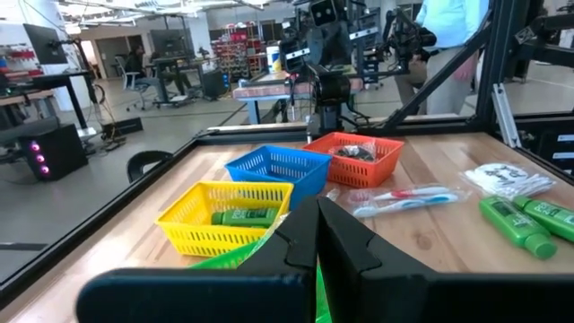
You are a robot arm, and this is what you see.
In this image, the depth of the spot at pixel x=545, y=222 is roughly 0.331 m.
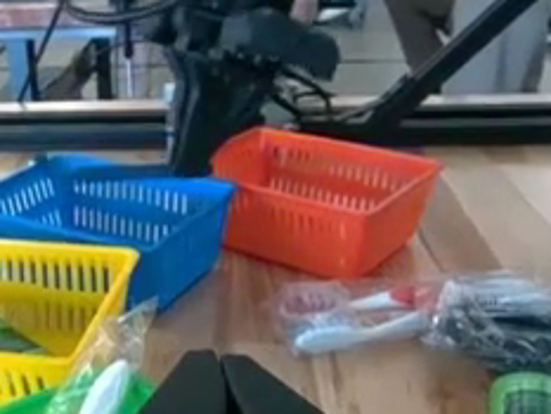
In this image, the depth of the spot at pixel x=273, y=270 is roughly 0.507 m.
